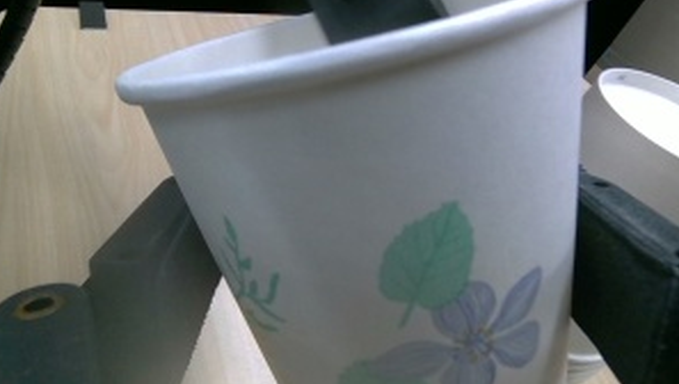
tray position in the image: No tray in view.
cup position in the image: (371, 216)
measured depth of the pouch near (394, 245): Not in this picture.
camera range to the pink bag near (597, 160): Pink bag not found.
